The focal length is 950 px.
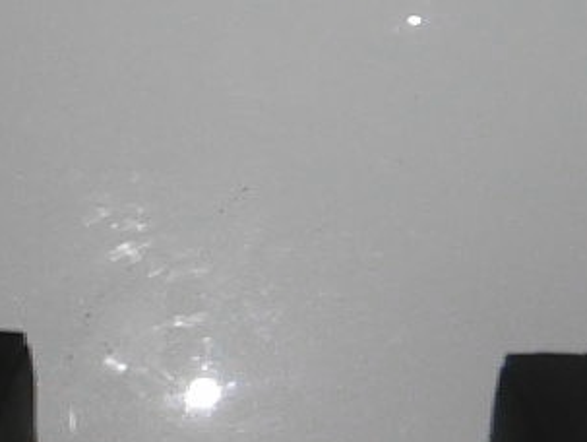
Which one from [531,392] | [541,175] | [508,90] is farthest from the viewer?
[508,90]

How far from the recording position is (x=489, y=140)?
1.604 ft

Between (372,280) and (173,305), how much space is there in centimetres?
8.9

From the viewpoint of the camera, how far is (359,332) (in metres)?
0.407

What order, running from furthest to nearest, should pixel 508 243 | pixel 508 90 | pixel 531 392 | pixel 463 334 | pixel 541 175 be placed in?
pixel 508 90
pixel 541 175
pixel 508 243
pixel 463 334
pixel 531 392

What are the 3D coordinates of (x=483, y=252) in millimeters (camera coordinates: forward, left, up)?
(439, -87, -15)

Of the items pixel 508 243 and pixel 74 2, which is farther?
pixel 74 2

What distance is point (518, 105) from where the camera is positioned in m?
0.508

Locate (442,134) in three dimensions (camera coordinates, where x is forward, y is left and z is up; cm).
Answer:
(49.0, -7.7, 4.5)

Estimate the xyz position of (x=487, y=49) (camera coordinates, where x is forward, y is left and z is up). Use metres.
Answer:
(0.538, -0.110, 0.097)

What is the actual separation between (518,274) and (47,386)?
0.689 ft

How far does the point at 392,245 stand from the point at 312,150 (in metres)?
0.071

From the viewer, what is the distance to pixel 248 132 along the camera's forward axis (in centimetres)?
48.4

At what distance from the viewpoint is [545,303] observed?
42.2cm

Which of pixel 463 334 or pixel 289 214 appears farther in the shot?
pixel 289 214

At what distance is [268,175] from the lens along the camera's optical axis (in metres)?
0.464

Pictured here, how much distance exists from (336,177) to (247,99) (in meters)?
0.071

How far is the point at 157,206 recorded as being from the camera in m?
0.447

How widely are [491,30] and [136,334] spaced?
283 millimetres

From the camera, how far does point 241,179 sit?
461mm

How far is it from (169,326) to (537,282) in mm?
165

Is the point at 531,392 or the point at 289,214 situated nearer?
the point at 531,392

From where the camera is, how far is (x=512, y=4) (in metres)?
0.567
